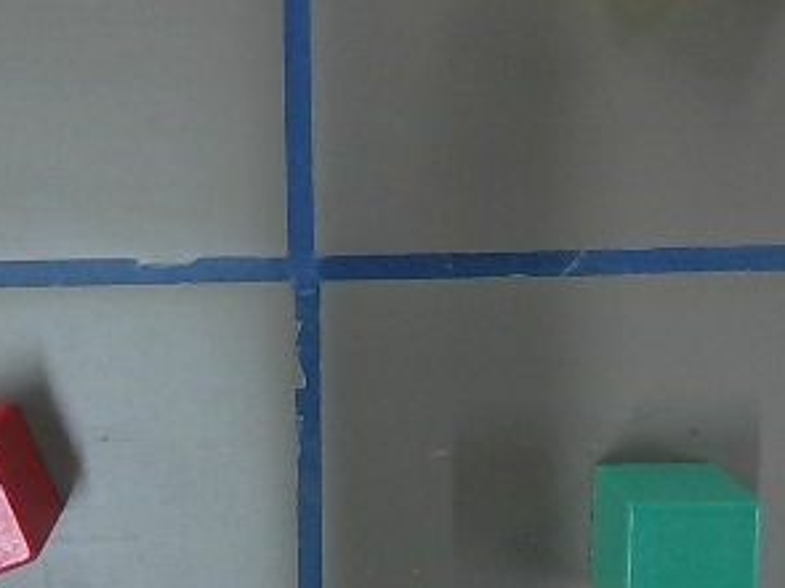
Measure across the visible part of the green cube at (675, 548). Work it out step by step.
Real span ~ 6.2 cm
Endpoints: (594, 548), (759, 548)
Apparent span = 759 - 594 = 165 px
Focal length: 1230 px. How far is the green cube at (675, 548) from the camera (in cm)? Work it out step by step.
Depth = focal length * real span / apparent span = 1230 * 6.2 / 165 = 46.2 cm
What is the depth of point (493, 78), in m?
0.464
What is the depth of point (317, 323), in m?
0.475
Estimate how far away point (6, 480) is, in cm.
43.3
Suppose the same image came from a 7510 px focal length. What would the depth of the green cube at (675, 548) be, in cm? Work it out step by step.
Depth = focal length * real span / apparent span = 7510 * 6.2 / 165 = 282.2 cm
